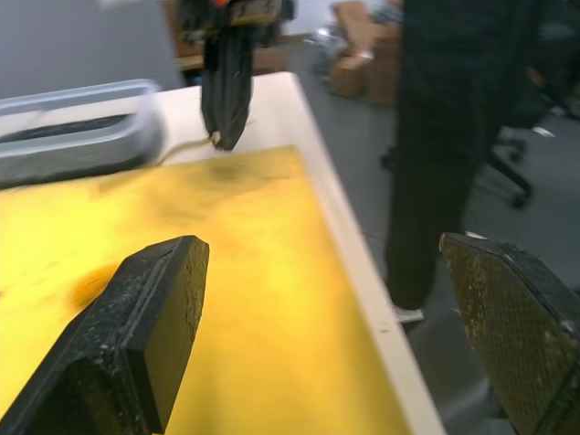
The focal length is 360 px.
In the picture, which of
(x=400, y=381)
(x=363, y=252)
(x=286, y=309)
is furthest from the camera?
(x=363, y=252)

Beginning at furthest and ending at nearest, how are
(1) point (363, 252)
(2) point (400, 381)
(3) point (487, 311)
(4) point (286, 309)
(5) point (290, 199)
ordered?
1. (5) point (290, 199)
2. (1) point (363, 252)
3. (4) point (286, 309)
4. (2) point (400, 381)
5. (3) point (487, 311)

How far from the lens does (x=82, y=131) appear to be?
1.312 ft

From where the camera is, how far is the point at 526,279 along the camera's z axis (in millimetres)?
67

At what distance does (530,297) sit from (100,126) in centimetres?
44.1

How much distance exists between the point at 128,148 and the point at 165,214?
9.9cm

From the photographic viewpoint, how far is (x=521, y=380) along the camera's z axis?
6.7 centimetres

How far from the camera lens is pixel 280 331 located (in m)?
0.184

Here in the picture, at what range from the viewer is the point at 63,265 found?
9.40 inches

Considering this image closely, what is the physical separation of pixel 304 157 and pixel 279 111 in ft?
0.408

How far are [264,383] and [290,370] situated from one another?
1.3cm

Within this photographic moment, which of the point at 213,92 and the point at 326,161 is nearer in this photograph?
the point at 213,92

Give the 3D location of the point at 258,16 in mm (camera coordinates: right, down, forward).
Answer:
(-20, -127, 227)

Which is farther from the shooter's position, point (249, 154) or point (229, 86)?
point (249, 154)

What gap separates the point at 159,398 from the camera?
0.198ft

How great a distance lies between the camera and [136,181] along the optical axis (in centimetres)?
31.4

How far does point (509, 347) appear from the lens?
7.0 centimetres

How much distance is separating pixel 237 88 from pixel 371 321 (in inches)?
7.16

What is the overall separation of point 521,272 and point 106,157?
1.114 ft

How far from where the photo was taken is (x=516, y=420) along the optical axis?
0.223 ft

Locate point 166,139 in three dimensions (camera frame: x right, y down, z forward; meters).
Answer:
(-0.137, -0.087, 0.400)

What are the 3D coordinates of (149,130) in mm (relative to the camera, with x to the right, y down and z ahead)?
(-147, -91, 375)

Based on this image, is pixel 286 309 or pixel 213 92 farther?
pixel 213 92
